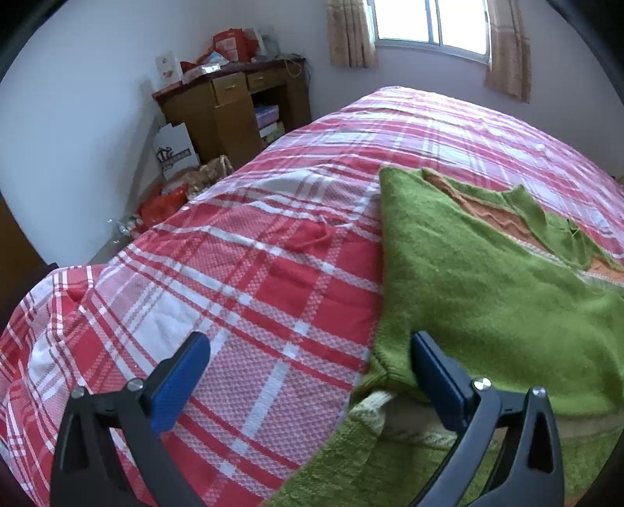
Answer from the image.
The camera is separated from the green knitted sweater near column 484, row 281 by 107 mm.
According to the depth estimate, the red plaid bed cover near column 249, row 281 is 144 mm from the camera.
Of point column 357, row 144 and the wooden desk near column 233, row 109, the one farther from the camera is the wooden desk near column 233, row 109.
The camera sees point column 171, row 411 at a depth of 66 mm.
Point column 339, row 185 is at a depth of 202 mm.
